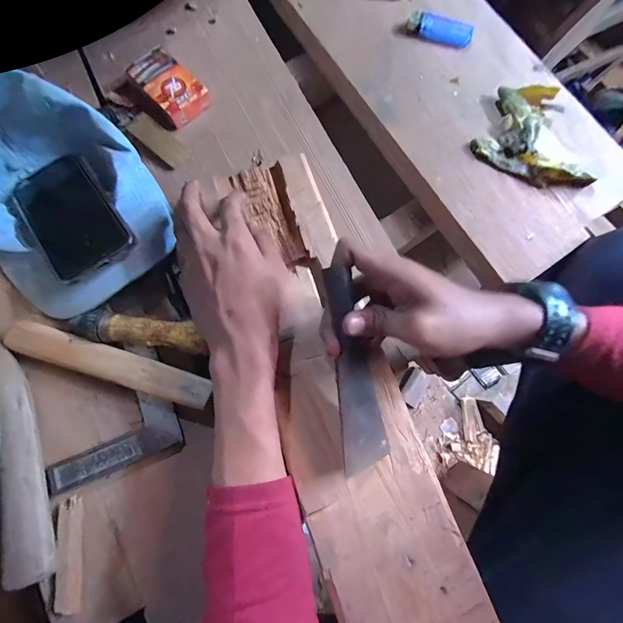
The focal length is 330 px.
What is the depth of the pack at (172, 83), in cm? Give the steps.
Edge pixels: (133, 62), (197, 117)
Physical span: about 9.5 cm
Span in the image = sqrt((197 - 133)^2 + (117 - 62)^2) = 84 px
Depth = focal length * physical span / span in the image = 330 * 9.5 / 84 = 37.3 cm
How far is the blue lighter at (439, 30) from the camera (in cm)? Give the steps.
Edge pixels: (407, 20), (472, 39)
Physical span: about 8.4 cm
Span in the image = sqrt((472 - 407)^2 + (39 - 20)^2) = 68 px
Depth = focal length * physical span / span in the image = 330 * 8.4 / 68 = 40.8 cm
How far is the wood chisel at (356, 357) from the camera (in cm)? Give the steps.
Edge pixels: (345, 267), (367, 468)
Physical span: about 16.0 cm
Span in the image = sqrt((367 - 345)^2 + (468 - 267)^2) = 202 px
Depth = focal length * physical span / span in the image = 330 * 16.0 / 202 = 26.1 cm
